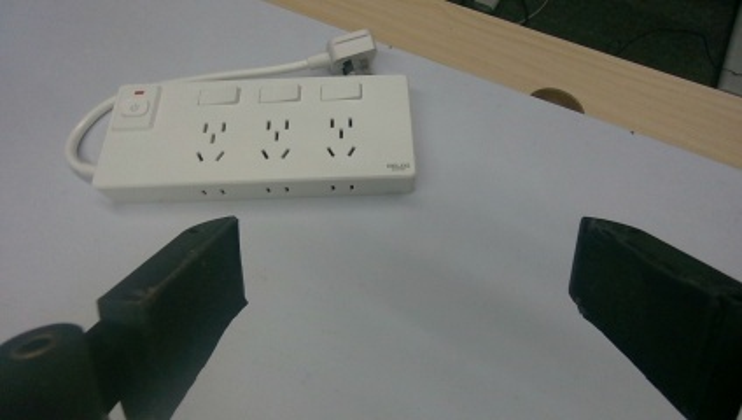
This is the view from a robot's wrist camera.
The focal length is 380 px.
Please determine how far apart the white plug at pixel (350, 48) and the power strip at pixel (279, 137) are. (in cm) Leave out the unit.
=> 8.7
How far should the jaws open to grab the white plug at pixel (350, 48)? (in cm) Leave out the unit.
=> 3.5
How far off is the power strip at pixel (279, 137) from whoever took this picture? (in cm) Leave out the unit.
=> 25.6
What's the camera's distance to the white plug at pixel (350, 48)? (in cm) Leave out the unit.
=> 27.7
